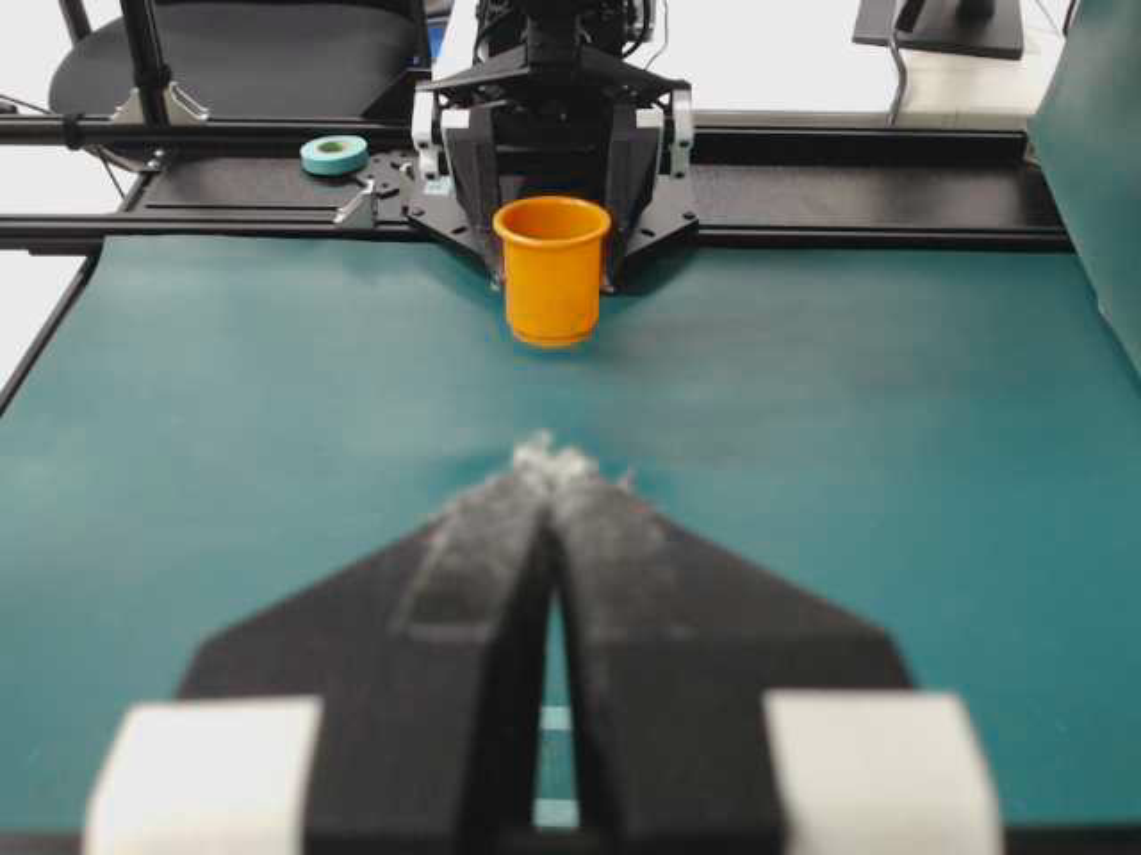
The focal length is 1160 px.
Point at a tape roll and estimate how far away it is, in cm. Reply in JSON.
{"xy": [332, 154], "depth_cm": 86.0}
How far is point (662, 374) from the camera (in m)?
0.656
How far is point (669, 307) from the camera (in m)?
0.721
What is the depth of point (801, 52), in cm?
119.0
